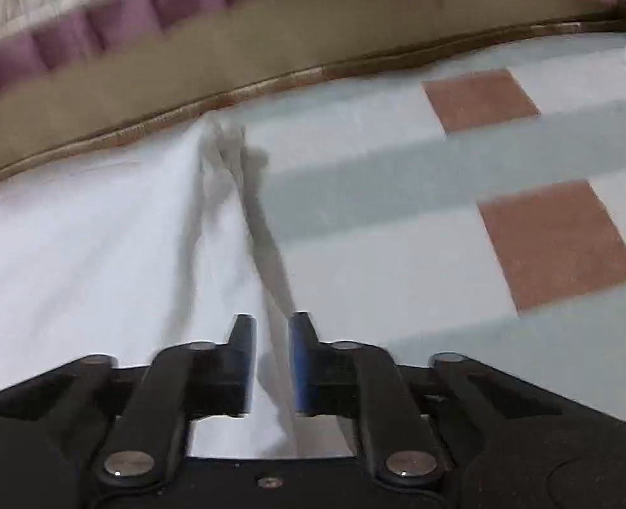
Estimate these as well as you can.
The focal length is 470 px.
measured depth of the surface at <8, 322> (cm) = 27.3
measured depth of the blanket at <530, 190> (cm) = 24.6
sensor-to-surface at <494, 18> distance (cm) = 34.6
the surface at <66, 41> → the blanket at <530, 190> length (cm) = 37.6
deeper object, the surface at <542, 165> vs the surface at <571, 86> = surface at <571, 86>
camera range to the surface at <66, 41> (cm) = 33.9
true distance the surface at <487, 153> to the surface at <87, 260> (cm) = 26.5
